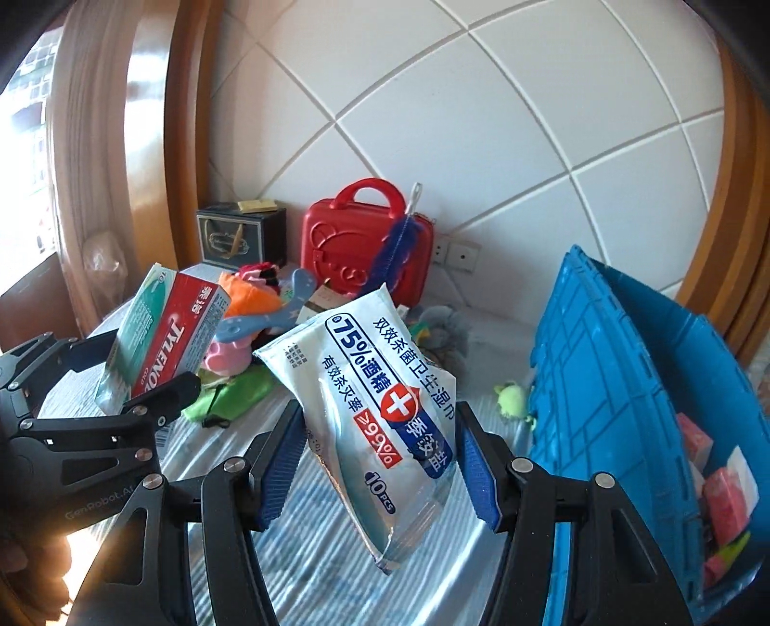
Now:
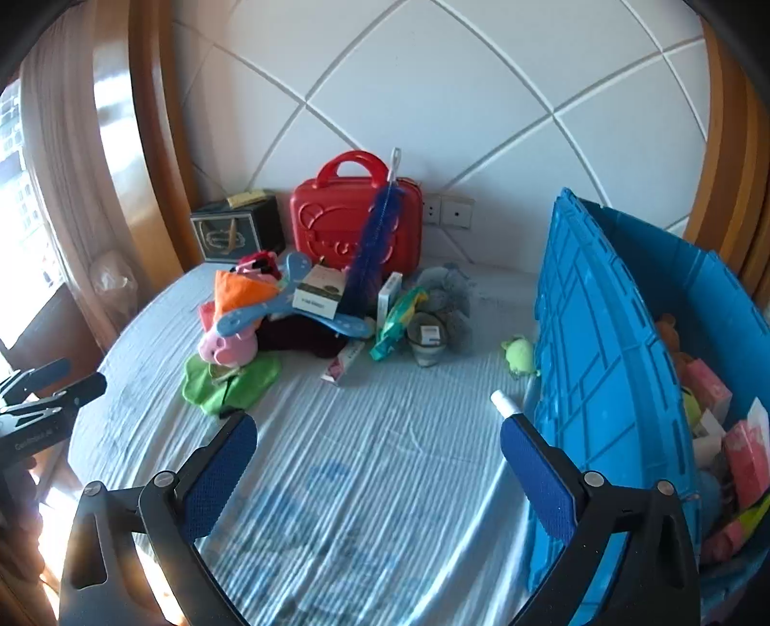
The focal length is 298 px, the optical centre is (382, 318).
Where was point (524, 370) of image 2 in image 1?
[515, 415]
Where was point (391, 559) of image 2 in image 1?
[376, 591]
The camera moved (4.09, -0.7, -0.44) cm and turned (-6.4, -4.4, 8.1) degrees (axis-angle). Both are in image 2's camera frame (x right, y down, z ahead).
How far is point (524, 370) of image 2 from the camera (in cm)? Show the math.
In image 1: (515, 415)
Lens distortion: too large to triangulate
Estimated depth ≈ 41.2 cm
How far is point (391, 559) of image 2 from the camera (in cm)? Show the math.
In image 1: (376, 591)
Lens distortion: too large to triangulate
Estimated depth ≈ 25.0 cm
